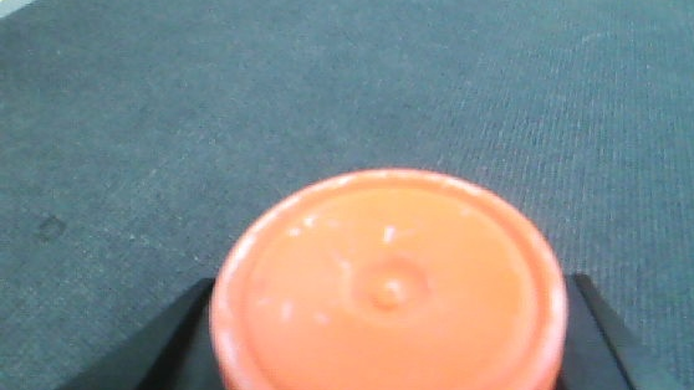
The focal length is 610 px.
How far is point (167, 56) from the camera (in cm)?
25.8
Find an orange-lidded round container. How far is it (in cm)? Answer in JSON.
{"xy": [388, 308], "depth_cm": 7.9}
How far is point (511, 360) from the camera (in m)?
0.072
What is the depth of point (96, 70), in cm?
24.7
